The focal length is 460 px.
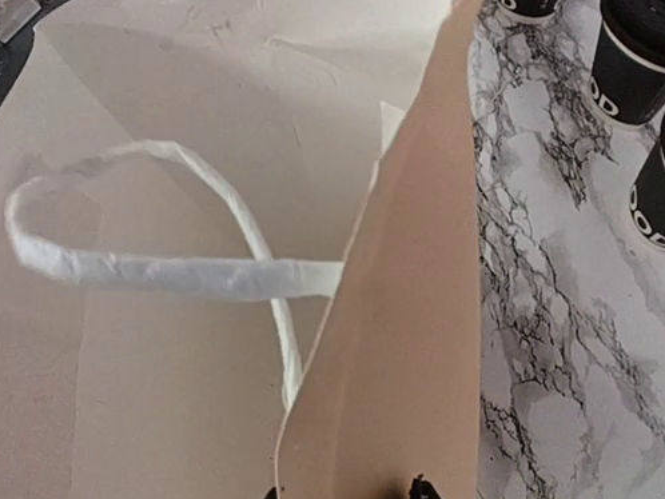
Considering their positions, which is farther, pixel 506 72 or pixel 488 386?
pixel 506 72

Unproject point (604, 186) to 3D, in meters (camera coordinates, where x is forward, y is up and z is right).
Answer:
(0.321, 0.053, 0.216)

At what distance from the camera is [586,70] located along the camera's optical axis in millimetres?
357

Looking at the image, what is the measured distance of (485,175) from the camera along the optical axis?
0.346m

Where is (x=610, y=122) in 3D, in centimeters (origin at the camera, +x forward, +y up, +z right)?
(33.6, 11.3, 23.7)

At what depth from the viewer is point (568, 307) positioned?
11.84 inches

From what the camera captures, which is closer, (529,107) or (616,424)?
(616,424)

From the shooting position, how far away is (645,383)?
0.883 feet

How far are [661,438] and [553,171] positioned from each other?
0.730ft

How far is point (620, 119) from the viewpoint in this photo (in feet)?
1.041

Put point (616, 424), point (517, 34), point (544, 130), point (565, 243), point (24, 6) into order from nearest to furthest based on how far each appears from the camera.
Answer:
point (616, 424) < point (565, 243) < point (544, 130) < point (517, 34) < point (24, 6)

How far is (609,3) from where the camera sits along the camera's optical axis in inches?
9.74

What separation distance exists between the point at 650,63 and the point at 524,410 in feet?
0.835

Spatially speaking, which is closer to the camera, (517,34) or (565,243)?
(565,243)

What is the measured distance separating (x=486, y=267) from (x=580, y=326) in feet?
0.270

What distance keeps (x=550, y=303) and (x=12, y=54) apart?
0.848 m

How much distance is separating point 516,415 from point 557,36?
0.343 meters

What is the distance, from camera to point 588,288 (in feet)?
0.988

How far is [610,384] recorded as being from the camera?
0.276 m

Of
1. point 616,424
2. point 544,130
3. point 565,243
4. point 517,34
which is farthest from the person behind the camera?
point 517,34

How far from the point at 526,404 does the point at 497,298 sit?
79 millimetres

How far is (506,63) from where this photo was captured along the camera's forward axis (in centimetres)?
37.5

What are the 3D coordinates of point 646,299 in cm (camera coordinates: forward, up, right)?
(28.7, -3.5, 23.4)
